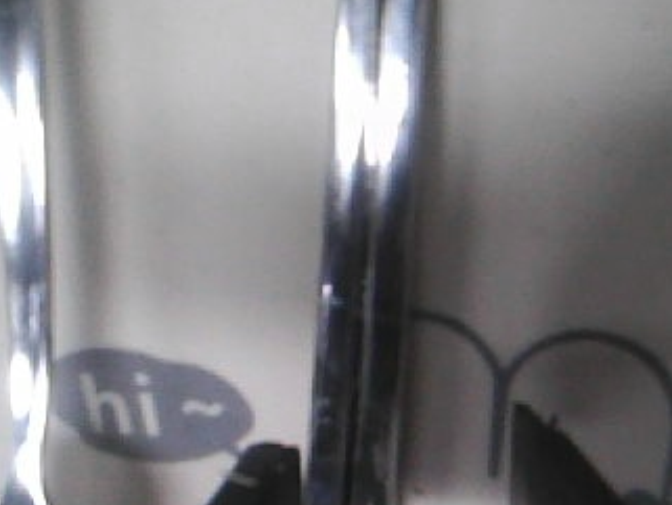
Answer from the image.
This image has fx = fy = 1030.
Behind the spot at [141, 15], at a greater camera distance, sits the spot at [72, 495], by 0.03 meters.
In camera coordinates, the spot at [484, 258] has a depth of 0.13 meters.
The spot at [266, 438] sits 0.15 meters from the camera.
